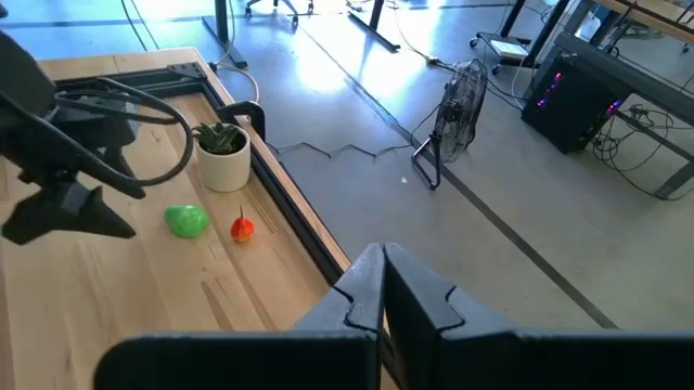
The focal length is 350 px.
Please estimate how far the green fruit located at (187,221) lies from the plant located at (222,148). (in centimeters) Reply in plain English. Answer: The green fruit and the plant sit about 11.4cm from each other.
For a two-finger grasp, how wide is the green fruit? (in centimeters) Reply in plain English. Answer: The real width of the green fruit is roughly 5.7cm.
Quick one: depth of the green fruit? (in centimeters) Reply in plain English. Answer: Along the camera's viewing axis, the green fruit is 46.8cm out.
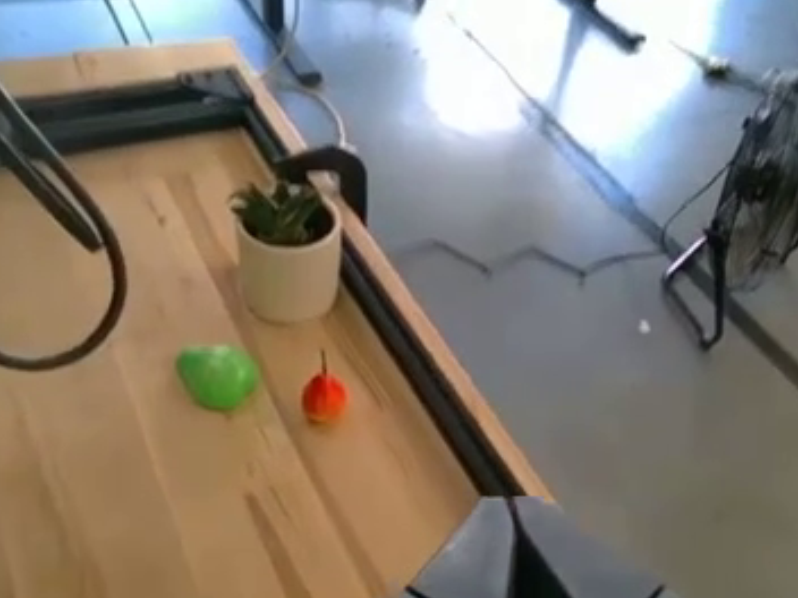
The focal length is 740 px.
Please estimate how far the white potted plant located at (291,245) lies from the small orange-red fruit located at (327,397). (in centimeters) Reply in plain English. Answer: The white potted plant and the small orange-red fruit located at (327,397) sit about 12.0cm from each other.
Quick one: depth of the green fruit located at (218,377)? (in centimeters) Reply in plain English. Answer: Along the camera's viewing axis, the green fruit located at (218,377) is 50.1cm out.
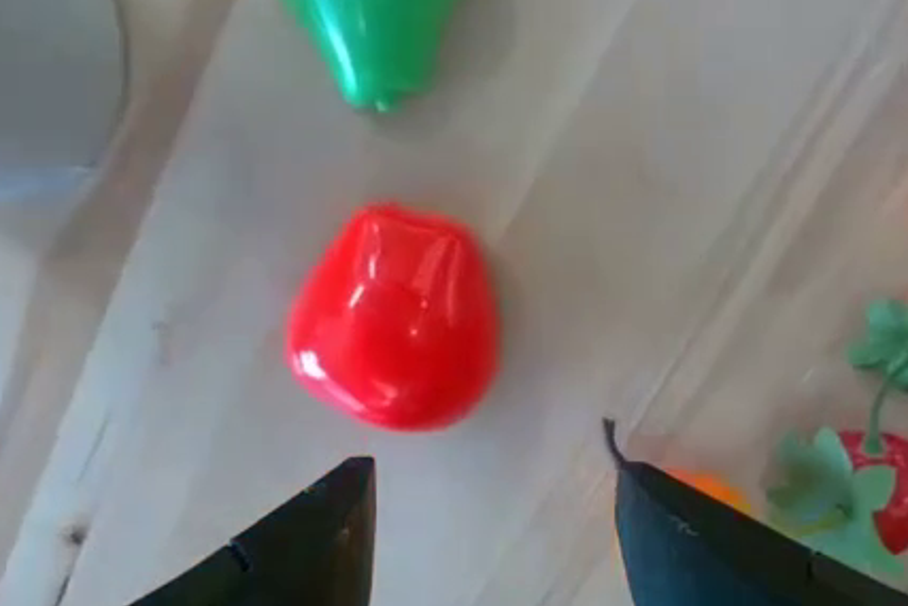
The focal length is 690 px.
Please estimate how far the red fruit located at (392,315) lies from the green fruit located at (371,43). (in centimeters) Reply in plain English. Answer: The red fruit located at (392,315) and the green fruit located at (371,43) sit about 6.3cm from each other.
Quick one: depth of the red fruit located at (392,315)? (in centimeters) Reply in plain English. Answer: Along the camera's viewing axis, the red fruit located at (392,315) is 16.2cm out.
